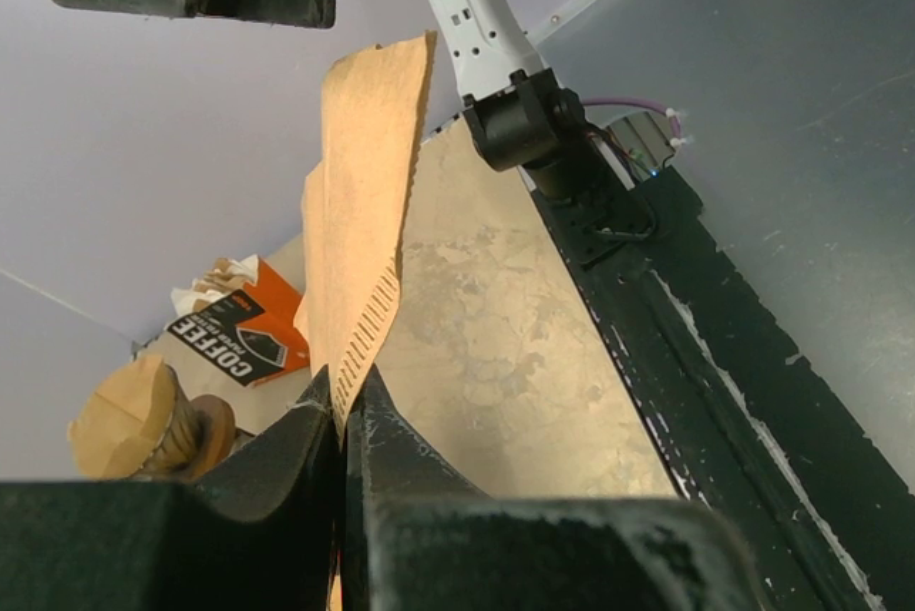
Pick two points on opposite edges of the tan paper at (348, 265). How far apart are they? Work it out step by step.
Actual size ~ 6.5 cm
Edge pixels: (331, 389), (378, 49)
Size in the image = sqrt((378 - 331)**2 + (389 - 49)**2) = 343 px
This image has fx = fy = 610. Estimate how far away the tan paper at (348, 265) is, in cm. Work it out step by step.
Distance = focal length * actual size / size in the image = 610 * 6.5 / 343 = 11.6 cm
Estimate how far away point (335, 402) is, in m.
0.117
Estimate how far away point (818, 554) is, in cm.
34.4
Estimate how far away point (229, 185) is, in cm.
89.6
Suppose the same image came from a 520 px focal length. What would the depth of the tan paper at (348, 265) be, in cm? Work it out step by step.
Distance = focal length * actual size / size in the image = 520 * 6.5 / 343 = 9.9 cm
